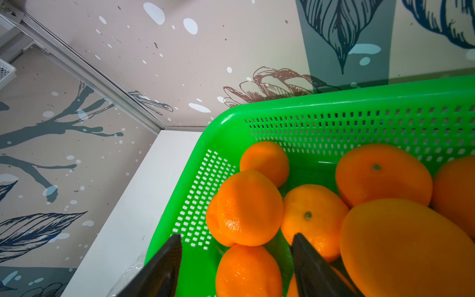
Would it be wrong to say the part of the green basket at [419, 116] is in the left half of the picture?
yes
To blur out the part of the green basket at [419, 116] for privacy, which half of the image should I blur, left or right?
right
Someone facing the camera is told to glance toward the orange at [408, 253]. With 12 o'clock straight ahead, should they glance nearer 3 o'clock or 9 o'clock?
9 o'clock
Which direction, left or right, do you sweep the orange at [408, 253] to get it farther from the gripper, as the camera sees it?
right
